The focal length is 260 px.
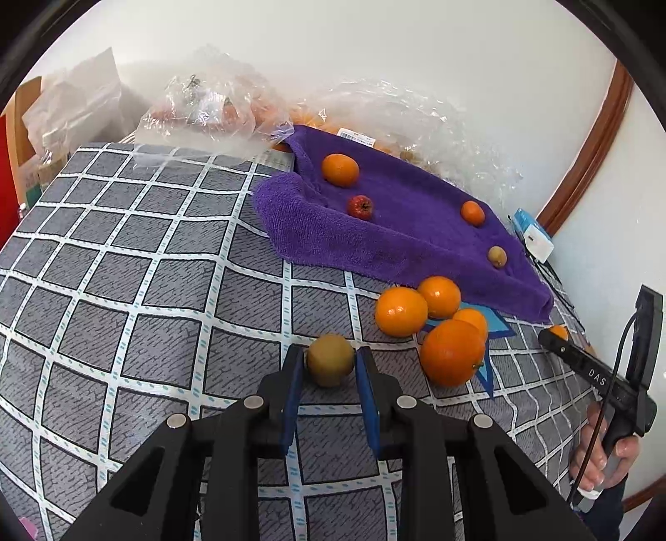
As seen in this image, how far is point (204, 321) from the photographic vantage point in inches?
4.53

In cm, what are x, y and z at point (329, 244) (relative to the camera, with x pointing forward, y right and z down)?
(15.9, 0.0, -2.7)

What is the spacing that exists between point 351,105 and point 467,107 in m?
0.26

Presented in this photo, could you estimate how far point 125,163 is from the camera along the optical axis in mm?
158

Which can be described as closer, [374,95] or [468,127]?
[374,95]

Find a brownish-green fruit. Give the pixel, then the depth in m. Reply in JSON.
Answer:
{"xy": [331, 360], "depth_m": 0.110}

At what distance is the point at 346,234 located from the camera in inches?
6.09

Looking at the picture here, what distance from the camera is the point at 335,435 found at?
10.3 centimetres

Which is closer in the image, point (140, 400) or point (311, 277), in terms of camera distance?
point (140, 400)

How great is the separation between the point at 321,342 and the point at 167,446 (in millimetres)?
80

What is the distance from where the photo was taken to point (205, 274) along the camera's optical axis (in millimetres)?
132

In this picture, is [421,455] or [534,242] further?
[534,242]

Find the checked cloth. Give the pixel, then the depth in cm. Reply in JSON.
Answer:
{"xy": [124, 291], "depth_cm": 10.6}

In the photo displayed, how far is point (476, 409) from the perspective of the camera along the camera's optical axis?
0.447ft

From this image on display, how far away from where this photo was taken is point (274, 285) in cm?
14.8

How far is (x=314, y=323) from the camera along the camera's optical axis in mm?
142

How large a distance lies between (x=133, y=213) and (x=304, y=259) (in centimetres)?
13.3

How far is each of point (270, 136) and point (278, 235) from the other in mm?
149

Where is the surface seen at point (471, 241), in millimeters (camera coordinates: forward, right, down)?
(299, 189, -63)
